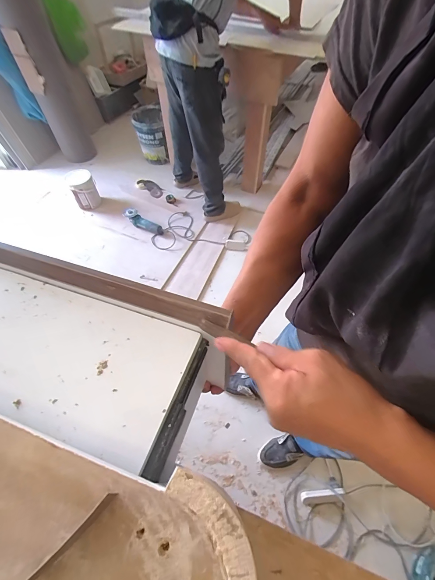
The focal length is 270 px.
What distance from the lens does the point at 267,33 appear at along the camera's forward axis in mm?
1532

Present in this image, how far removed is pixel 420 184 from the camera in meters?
0.158

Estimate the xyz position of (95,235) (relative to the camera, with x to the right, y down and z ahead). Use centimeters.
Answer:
(-78.4, -34.7, 178.5)

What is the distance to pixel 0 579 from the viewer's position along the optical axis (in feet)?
0.559

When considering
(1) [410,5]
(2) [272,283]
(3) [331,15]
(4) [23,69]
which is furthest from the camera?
(4) [23,69]

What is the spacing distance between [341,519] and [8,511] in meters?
1.148

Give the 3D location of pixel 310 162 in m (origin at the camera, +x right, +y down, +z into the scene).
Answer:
(0.100, -0.135, 0.297)

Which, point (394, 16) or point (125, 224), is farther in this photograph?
point (125, 224)

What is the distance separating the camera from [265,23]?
149.5cm

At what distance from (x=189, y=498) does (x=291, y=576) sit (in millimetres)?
282

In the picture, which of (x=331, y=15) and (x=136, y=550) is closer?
(x=136, y=550)

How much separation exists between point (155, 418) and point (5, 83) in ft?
8.803

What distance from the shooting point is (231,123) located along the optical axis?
2.470m

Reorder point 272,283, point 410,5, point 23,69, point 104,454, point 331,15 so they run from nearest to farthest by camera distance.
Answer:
point 410,5 → point 104,454 → point 272,283 → point 331,15 → point 23,69

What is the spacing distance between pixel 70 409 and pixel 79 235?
72.05 inches

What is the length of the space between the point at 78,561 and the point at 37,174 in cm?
274.2

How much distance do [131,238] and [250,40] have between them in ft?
4.063

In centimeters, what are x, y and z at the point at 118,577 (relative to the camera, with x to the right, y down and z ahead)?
(-6.3, 18.3, 16.8)

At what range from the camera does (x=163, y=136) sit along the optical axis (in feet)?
6.998

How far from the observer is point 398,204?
0.555ft

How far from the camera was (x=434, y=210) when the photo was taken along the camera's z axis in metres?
0.155

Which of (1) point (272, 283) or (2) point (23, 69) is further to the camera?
(2) point (23, 69)

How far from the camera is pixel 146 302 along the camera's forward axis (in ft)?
1.002
